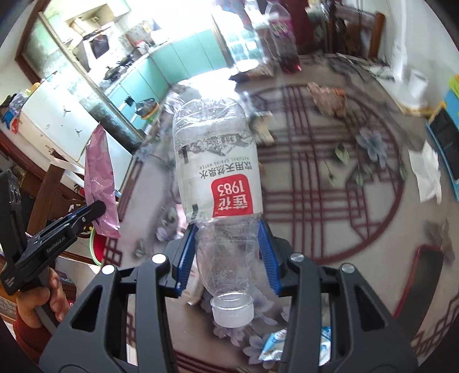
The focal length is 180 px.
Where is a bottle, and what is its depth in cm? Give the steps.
Location: (217, 174)
Edges: (186, 217), (262, 208)
Apparent size = sqrt((262 - 186)^2 + (217 - 208)^2) = 77 px
Actual size ≈ 4.8 cm
Distance from the camera = focal length * actual size / apparent size = 180 * 4.8 / 77 = 11.2 cm
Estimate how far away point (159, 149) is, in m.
0.453
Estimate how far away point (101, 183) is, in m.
0.185
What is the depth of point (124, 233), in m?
0.348
